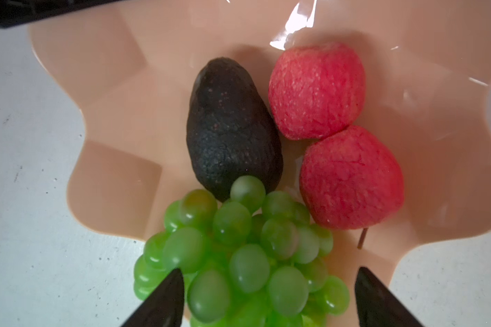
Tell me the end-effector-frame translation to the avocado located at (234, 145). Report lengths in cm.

1.9cm left; 2.5cm up; 6.5cm forward.

